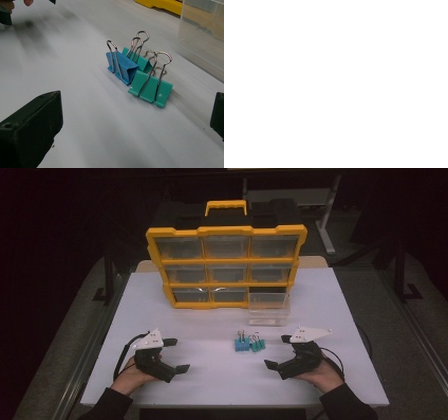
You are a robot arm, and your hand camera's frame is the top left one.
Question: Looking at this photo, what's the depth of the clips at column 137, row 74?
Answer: ~167 mm

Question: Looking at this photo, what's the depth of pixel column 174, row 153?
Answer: ~132 mm

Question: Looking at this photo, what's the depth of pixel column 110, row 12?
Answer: ~322 mm

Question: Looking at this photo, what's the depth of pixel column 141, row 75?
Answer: ~165 mm

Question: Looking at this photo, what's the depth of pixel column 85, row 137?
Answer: ~157 mm

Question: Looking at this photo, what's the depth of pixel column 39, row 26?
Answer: ~333 mm

